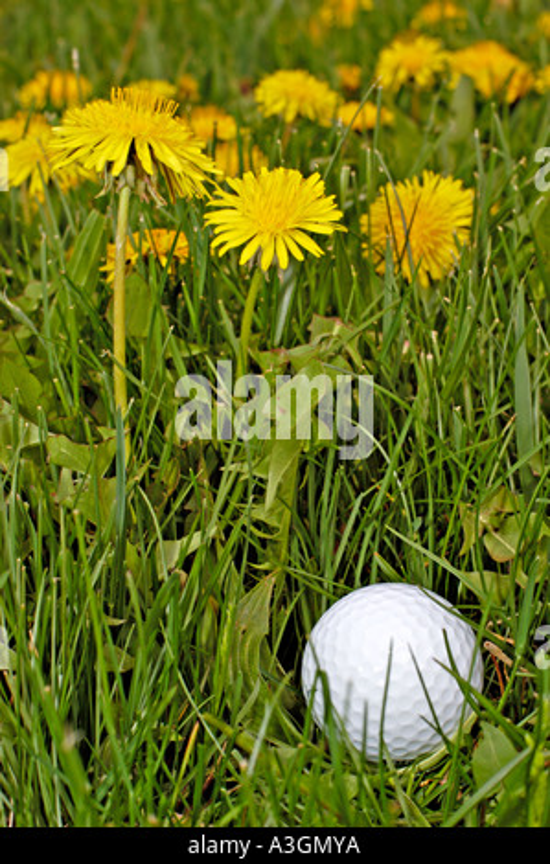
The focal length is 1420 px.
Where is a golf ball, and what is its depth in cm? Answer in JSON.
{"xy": [392, 670], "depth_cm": 33.6}
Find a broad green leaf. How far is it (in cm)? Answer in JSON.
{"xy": [251, 636], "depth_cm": 34.5}
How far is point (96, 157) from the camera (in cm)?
35.1
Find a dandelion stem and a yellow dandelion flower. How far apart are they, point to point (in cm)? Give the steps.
Dandelion stem: pixel (120, 302), depth ≈ 37.2 cm
Yellow dandelion flower: pixel (135, 142), depth ≈ 35.5 cm
Offset in the image plane ≈ 3.9 cm
Depth offset = 37.2 - 35.5 = 1.7 cm
Straight-line distance = sqrt(offset in the image plane^2 + depth offset^2) = sqrt(3.9^2 + 1.7^2) = 4.3 cm
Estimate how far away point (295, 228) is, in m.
0.377
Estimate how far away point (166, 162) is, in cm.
35.5
